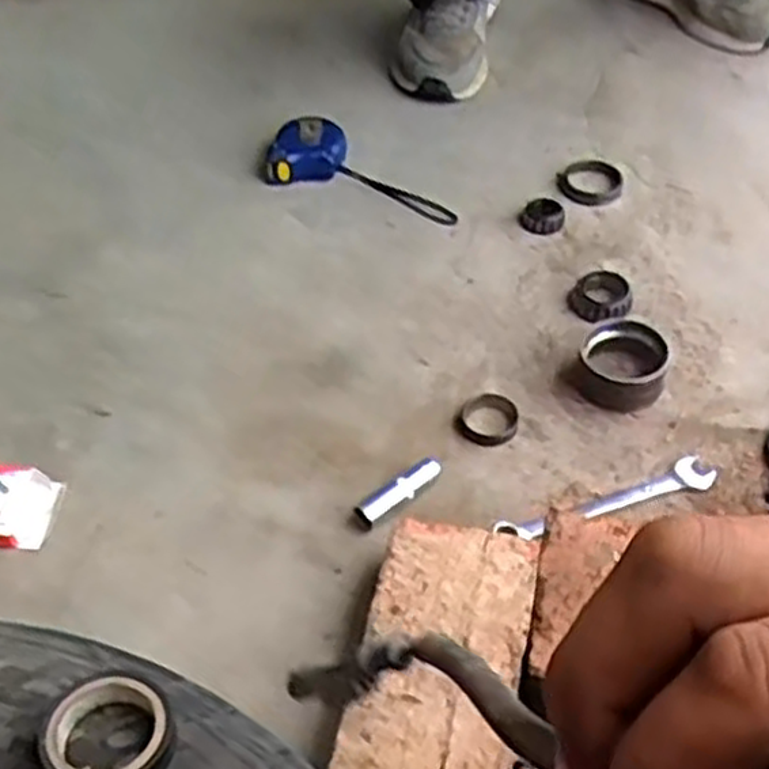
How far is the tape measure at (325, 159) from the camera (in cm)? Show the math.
Opposite edges: (260, 169), (457, 216)
Real size ≈ 21.6 cm
Size in pixels = √((457 - 260)² + (216 - 169)²) = 203 px
Focal length ≈ 960 px
Distance = focal length · real size / size in pixels = 960 · 21.6 / 203 = 102.1 cm
